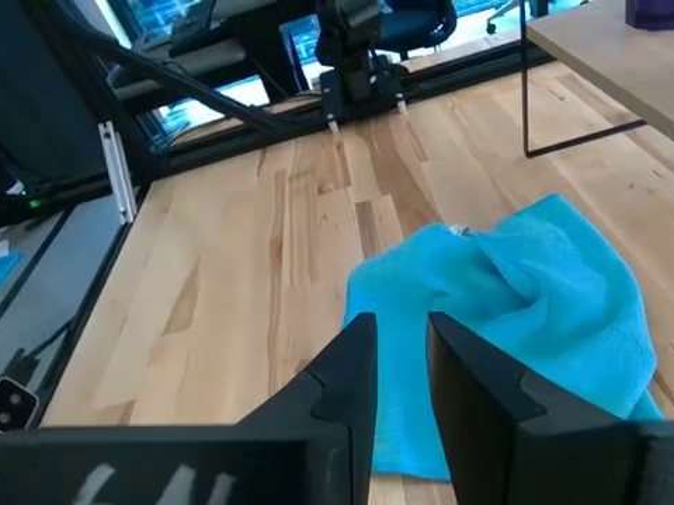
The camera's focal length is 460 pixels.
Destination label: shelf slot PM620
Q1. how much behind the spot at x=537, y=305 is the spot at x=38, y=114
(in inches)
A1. 86.0 inches

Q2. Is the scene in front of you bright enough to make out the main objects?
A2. Yes, the scene is well lit and the main objects are easy to make out.

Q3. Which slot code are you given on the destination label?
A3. Slot PM620

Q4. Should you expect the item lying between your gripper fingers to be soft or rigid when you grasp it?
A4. Soft

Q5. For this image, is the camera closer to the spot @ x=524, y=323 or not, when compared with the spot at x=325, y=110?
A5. yes

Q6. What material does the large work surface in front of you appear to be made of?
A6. Wood

